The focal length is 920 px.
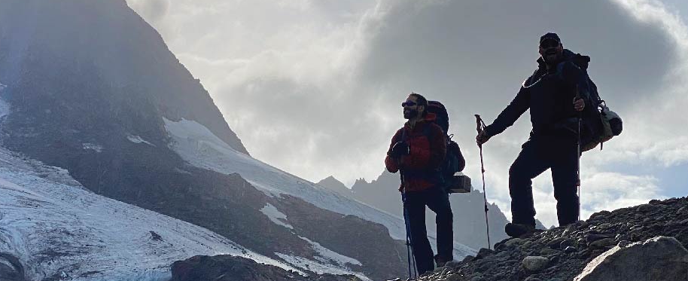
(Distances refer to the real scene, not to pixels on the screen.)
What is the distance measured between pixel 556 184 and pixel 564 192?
4.8 inches

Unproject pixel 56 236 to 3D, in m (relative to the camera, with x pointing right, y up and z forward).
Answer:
(-14.42, -4.83, 47.01)

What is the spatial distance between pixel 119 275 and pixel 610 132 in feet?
122

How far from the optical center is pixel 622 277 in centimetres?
616

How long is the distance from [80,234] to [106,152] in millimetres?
31029

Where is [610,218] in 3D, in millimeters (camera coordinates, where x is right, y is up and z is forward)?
(2475, -719, 8502)

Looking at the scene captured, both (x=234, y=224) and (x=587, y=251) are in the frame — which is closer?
(x=587, y=251)

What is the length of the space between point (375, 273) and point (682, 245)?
59823mm

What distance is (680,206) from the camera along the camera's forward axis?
7.92 meters

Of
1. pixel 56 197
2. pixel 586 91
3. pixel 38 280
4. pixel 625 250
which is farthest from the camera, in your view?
pixel 56 197

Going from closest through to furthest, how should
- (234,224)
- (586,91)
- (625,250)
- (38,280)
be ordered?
(625,250) < (586,91) < (38,280) < (234,224)

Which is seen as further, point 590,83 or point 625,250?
point 590,83

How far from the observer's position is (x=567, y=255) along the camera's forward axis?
7691 mm

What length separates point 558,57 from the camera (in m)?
9.14

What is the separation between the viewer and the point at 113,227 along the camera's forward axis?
51.2 meters

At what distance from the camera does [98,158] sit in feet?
249

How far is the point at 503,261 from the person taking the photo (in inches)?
331

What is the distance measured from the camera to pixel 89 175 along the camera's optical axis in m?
72.7

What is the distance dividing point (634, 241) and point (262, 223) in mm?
62034

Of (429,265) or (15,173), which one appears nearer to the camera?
(429,265)

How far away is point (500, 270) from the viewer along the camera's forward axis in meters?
8.09

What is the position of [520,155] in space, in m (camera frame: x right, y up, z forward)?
(1.83, -0.16, 9.52)

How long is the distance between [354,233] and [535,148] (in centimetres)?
6395
